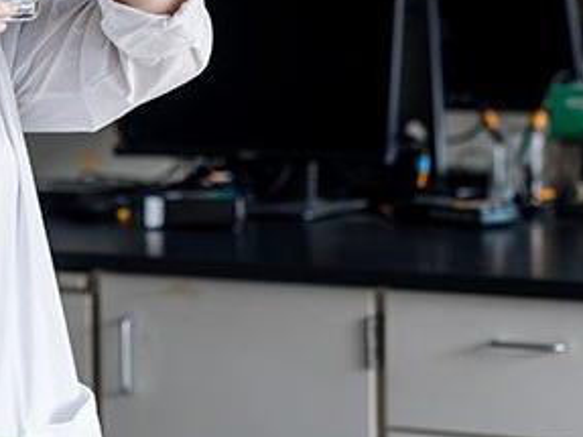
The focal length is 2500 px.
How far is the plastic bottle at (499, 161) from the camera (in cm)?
424.2
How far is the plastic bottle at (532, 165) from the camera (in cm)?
428.9
